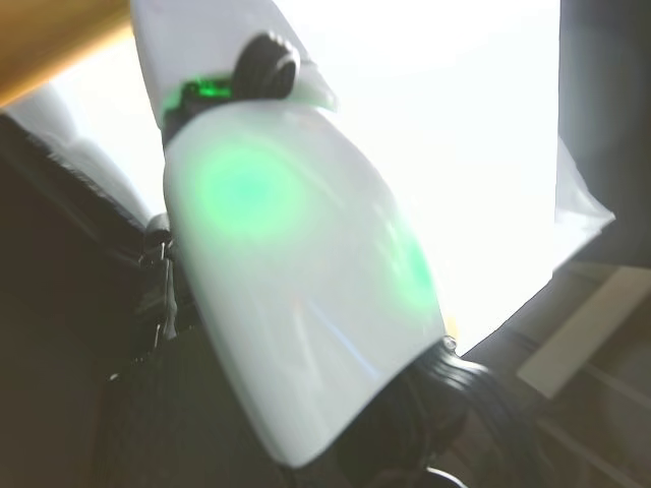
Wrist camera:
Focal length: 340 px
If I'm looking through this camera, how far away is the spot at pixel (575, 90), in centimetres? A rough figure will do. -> 49cm
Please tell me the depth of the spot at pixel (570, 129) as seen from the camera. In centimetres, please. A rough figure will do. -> 54cm
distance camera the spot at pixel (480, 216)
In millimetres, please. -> 524mm
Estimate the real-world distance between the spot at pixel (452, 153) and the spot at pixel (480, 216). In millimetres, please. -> 132mm
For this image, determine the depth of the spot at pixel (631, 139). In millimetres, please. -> 567mm
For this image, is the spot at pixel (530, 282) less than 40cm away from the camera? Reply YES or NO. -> NO
